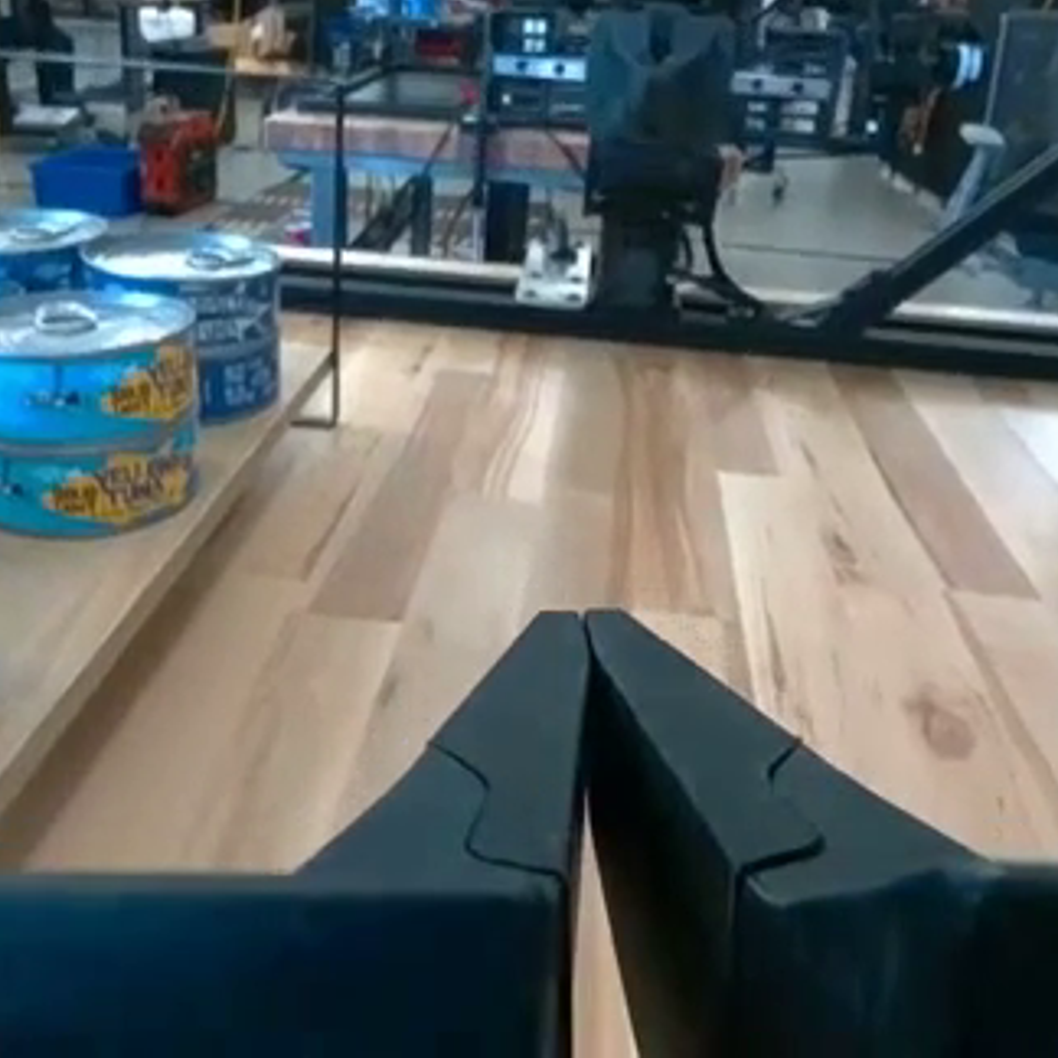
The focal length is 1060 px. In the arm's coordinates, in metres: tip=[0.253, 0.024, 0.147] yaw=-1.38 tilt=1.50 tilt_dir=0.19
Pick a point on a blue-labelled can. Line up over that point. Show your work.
Blue-labelled can: pixel (70, 360)
Going straight down, the gripper lands: below the picture
Gap right in the picture: about -0.145 m
Gap up in the picture: about 0.231 m
Picture right, in the arm's axes = (cos(yaw), sin(yaw)) = (cos(-1.38), sin(-1.38)) = (0.190, -0.982)
Picture up, in the arm's axes = (-sin(yaw), cos(yaw)) = (0.982, 0.190)
Move = gap right * picture right + gap up * picture up = -0.145 * (0.190, -0.982) + 0.231 * (0.982, 0.190) = (0.199, 0.186) m
Goal = tip + move = (0.253, 0.024) + (0.199, 0.186) = (0.452, 0.210) m
Length of the move = sqrt(0.199^2 + 0.186^2) = 0.272 m
Lined up already (within 0.02 m)? 0.272 >= 0.02, so no
